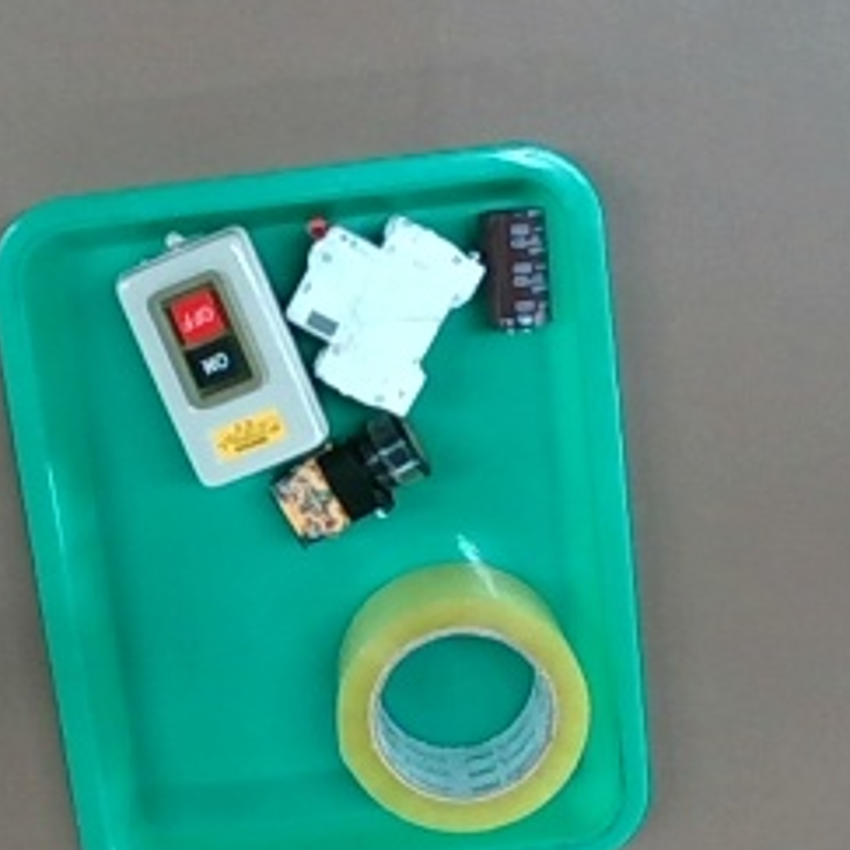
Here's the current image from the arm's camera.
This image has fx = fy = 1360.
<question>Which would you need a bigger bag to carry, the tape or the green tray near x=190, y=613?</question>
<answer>the green tray</answer>
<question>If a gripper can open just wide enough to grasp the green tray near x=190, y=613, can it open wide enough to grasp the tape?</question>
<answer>yes</answer>
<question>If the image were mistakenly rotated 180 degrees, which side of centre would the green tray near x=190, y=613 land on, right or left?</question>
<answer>right</answer>
